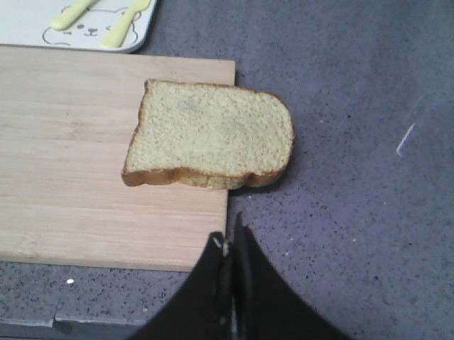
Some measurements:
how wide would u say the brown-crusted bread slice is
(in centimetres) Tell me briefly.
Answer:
14 centimeters, roughly.
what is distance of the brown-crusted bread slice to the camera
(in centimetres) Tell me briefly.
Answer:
Roughly 30 centimeters.
